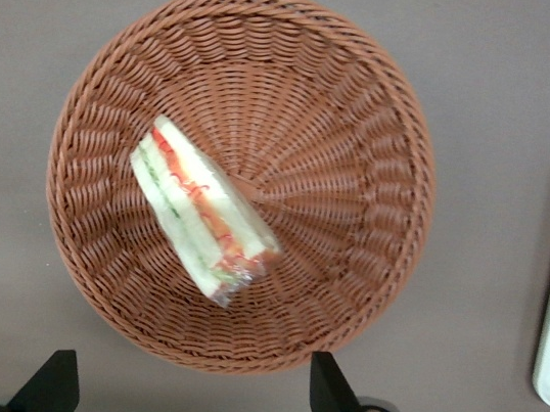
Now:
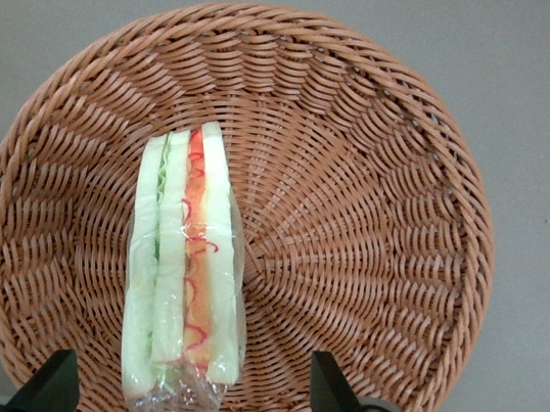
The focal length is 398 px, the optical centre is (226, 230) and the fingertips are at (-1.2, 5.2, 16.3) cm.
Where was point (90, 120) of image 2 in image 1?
[88, 171]
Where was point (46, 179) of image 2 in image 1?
[90, 225]
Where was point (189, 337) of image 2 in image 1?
[222, 243]
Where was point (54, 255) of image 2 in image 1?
[128, 269]
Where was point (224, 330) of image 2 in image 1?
[236, 224]
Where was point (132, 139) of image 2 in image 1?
[122, 162]
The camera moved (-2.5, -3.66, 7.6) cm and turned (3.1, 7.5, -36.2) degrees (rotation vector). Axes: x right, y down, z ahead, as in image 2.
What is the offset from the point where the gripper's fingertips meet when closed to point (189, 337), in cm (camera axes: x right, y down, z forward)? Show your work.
Match in image 1: (222, 243)
Lens distortion: small
Without the rotation = (222, 243) rotated by (-3.1, -7.5, 36.2) degrees = (159, 242)
Parallax in y = 242 - 337 = -95 px
Pixels from centre = 242 - 230 = 12 px
Depth = (focal length × move down - pixels from centre × move ahead) / parallax = (398 × (-3.66) - 12 × 7.6) / (-95) = (-1456.68 - 91.2) / (-95) = -1547.88 / (-95) = 16.3 cm
Right of the camera = (x - centre x) × depth / focal length = (189 - 226) × 16.3 / 398 = -1.5 cm
Down from the camera = (y - centre y) × depth / focal length = (337 - 230) × 16.3 / 398 = 4.4 cm
Offset = (right, down, depth) - fingertips = (-1.5, 4.4, 16.3) - (-1.2, 5.2, 16.3) = (-0.3, -0.8, 0.0) cm
Is that point where the fingertips would close? yes
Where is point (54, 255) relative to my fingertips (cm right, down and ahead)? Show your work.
Match in image 1: (128, 269)
Lens distortion: small
Without the rotation = (128, 269) rotated by (-3.1, -7.5, 36.2) degrees = (62, 207)
Parallax in y = 207 - 255 = -48 px
Pixels from centre = 207 - 230 = -23 px
Depth = (focal length × move down - pixels from centre × move ahead) / parallax = (398 × (-3.66) - (-23) × 7.6) / (-48) = (-1456.68 - (-174.8)) / (-48) = -1281.88 / (-48) = 26.7 cm
Right of the camera = (x - centre x) × depth / focal length = (54 - 226) × 26.7 / 398 = -11.5 cm
Down from the camera = (y - centre y) × depth / focal length = (255 - 230) × 26.7 / 398 = 1.7 cm
Offset = (right, down, depth) - fingertips = (-11.5, 1.7, 26.7) - (-1.2, 5.2, 16.3) = (-10.3, -3.5, 10.4) cm
Is that point where the fingertips would close? no
